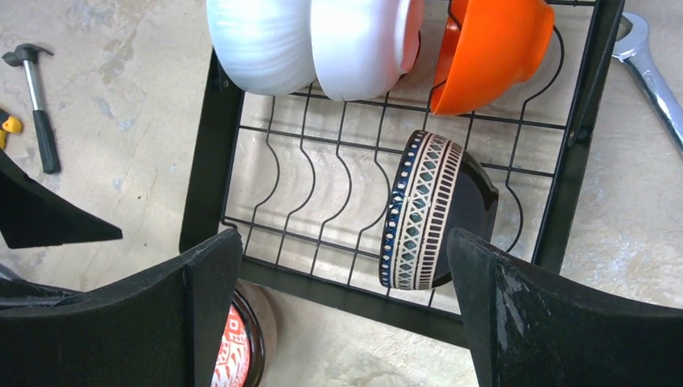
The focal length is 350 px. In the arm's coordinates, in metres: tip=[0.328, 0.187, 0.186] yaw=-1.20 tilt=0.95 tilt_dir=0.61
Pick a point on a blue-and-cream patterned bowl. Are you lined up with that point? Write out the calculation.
Blue-and-cream patterned bowl: at (427, 214)
Going straight down, the gripper lands at: (408, 218)
Gap right in the image ≈ 0.029 m
Gap up in the image ≈ 0.007 m
Image right, in the arm's axes = (cos(yaw), sin(yaw)) = (cos(-1.20), sin(-1.20)) = (0.362, -0.932)
Image up, in the arm's axes = (-sin(yaw), cos(yaw)) = (0.932, 0.362)
Move = gap right · image right + gap up · image up = 0.029 · (0.362, -0.932) + 0.007 · (0.932, 0.362) = (0.017, -0.024) m
Target = tip + move = (0.328, 0.187) + (0.017, -0.024) = (0.345, 0.163) m
Length of the move = √(0.017² + (-0.024)²) = 0.029 m
Lined up (within 0.02 m)? 0.029 ≥ 0.02, so no
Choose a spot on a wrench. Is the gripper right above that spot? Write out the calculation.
Wrench: at (651, 72)
Going straight down, the gripper lands at: (408, 218)
Gap right in the image ≈ 0.180 m
Gap up in the image ≈ 0.109 m
Image right, in the arm's axes = (cos(yaw), sin(yaw)) = (cos(-1.20), sin(-1.20)) = (0.362, -0.932)
Image up, in the arm's axes = (-sin(yaw), cos(yaw)) = (0.932, 0.362)
Move = gap right · image right + gap up · image up = 0.180 · (0.362, -0.932) + 0.109 · (0.932, 0.362) = (0.167, -0.128) m
Target = tip + move = (0.328, 0.187) + (0.167, -0.128) = (0.495, 0.059) m
Length of the move = √(0.167² + (-0.128)²) = 0.210 m
Lined up (within 0.02 m)? 0.210 ≥ 0.02, so no
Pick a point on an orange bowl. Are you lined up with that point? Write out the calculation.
Orange bowl: at (491, 47)
Going straight down, the gripper lands at: (408, 218)
Gap right in the image ≈ 0.064 m
Gap up in the image ≈ 0.098 m
Image right, in the arm's axes = (cos(yaw), sin(yaw)) = (cos(-1.20), sin(-1.20)) = (0.362, -0.932)
Image up, in the arm's axes = (-sin(yaw), cos(yaw)) = (0.932, 0.362)
Move = gap right · image right + gap up · image up = 0.064 · (0.362, -0.932) + 0.098 · (0.932, 0.362) = (0.115, -0.024) m
Target = tip + move = (0.328, 0.187) + (0.115, -0.024) = (0.443, 0.163) m
Length of the move = √(0.115² + (-0.024)²) = 0.117 m
Lined up (within 0.02 m)? 0.117 ≥ 0.02, so no
